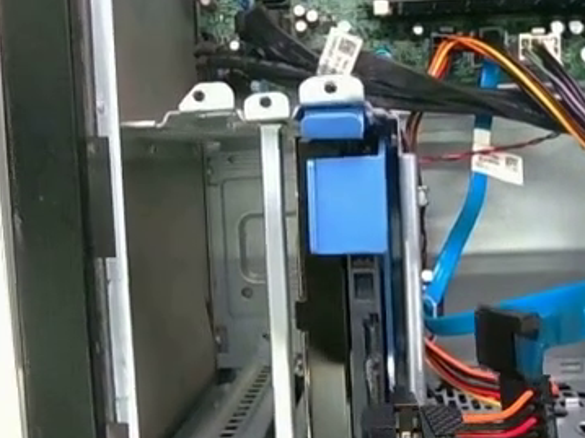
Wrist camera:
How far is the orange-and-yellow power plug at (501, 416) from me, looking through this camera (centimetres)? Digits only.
17.5
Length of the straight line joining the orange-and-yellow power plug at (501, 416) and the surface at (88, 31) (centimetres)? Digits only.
15.0
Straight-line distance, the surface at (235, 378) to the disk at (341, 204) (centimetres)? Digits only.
16.2
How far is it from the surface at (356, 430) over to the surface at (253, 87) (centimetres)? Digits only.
18.0
